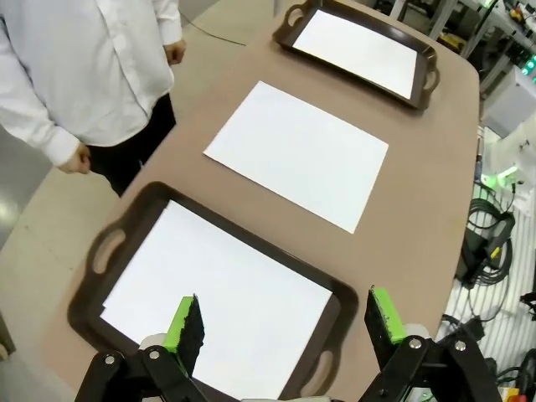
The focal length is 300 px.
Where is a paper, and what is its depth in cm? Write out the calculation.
Position in the image: (304, 154)
Edge pixels: (232, 115), (371, 189)
Apparent size = √((371 - 232)² + (189 - 115)²) = 157 px
Physical size ≈ 29.6 cm
Depth = focal length × physical size / apparent size = 300 × 29.6 / 157 = 56.6 cm
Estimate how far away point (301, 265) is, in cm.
44.7
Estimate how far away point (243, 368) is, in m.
0.402
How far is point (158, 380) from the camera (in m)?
0.078
